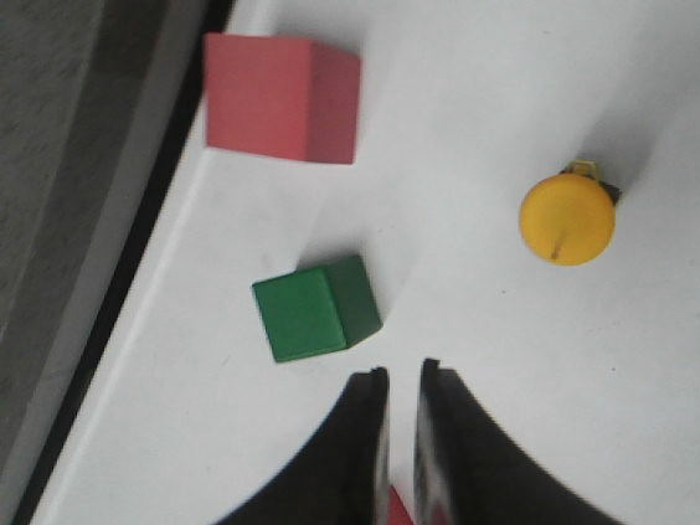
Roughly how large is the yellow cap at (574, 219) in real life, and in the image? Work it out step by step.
Real size ≈ 3.6 cm
Edges: (520, 219), (614, 219)
Size in the image = 614 − 520 = 94 px
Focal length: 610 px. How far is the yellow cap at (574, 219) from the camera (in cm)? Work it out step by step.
Distance from the camera = focal length × real size ÷ size in the image = 610 × 3.6 ÷ 94 = 23.4 cm
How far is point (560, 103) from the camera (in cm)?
30.4
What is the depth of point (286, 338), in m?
0.331
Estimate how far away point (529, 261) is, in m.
0.323
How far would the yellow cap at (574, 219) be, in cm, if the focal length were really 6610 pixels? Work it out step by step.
Distance from the camera = focal length × real size ÷ size in the image = 6610 × 3.6 ÷ 94 = 253.1 cm
